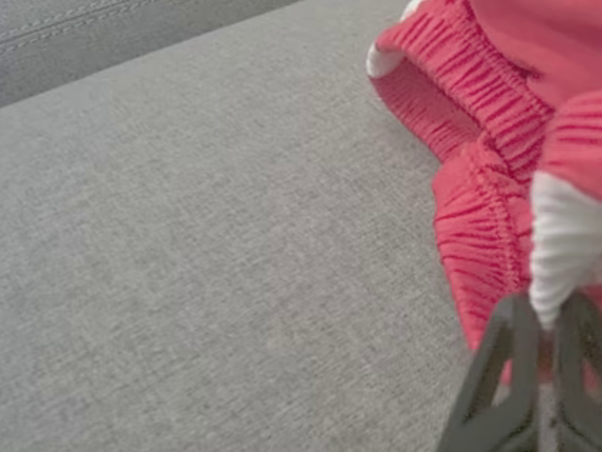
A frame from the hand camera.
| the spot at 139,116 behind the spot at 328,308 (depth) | 107 millimetres |
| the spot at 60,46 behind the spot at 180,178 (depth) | 236 millimetres |
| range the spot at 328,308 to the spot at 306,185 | 53 millimetres |
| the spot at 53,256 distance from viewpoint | 230 millimetres |
